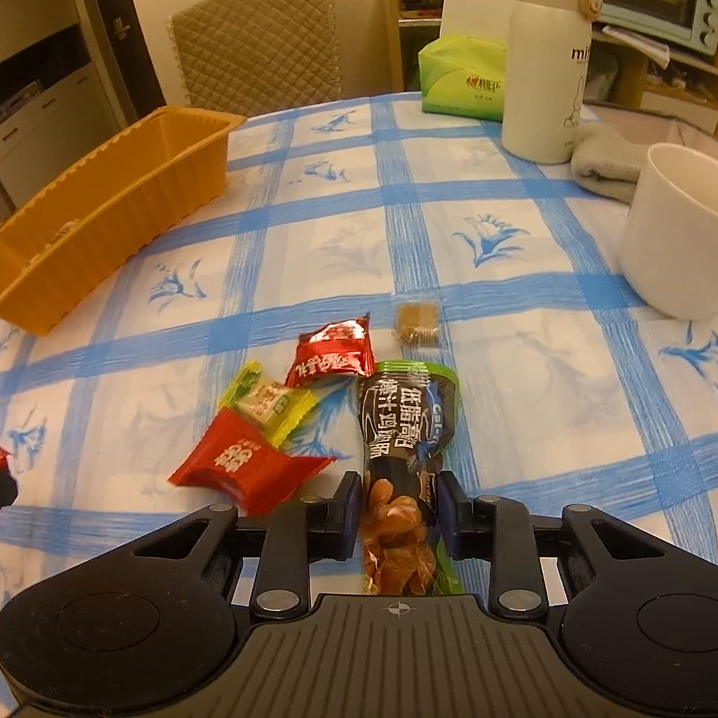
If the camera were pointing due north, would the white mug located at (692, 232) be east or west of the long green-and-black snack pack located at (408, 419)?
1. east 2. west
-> 1
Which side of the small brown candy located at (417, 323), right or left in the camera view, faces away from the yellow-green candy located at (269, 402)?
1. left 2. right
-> 2
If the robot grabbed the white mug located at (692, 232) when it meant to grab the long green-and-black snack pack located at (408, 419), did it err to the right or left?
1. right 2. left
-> 1
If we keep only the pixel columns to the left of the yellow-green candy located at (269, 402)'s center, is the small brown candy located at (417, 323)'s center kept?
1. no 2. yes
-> 1
